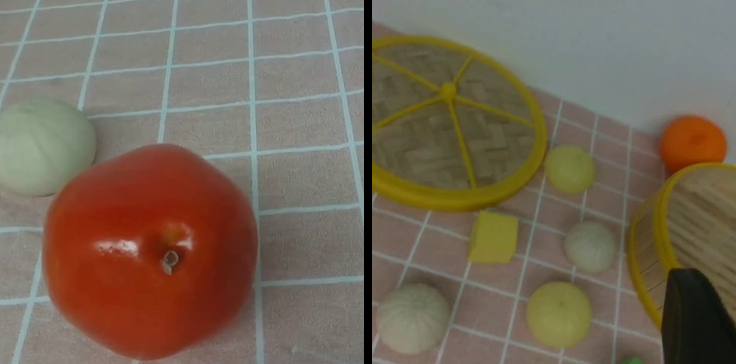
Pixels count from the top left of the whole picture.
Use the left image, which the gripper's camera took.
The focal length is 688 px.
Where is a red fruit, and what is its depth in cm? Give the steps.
Position in the image: (152, 249)
Edges: (50, 294), (252, 211)
Apparent size = sqrt((252 - 50)**2 + (294 - 211)**2) = 218 px
Actual size ~ 7.8 cm
Depth = focal length * actual size / apparent size = 688 * 7.8 / 218 = 24.6 cm
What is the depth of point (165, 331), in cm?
23.4
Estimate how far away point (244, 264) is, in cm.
24.7
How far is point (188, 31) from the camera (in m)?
0.428
